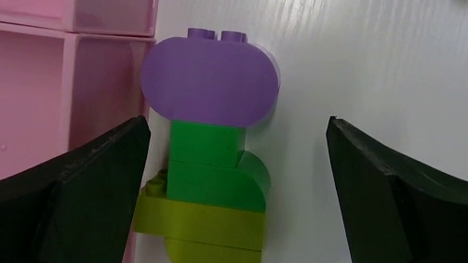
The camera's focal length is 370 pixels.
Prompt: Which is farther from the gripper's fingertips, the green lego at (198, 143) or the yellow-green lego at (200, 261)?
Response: The yellow-green lego

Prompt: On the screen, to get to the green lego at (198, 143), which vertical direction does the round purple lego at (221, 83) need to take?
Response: Down

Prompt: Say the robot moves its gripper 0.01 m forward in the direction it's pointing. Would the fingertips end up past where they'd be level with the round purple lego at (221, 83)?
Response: No

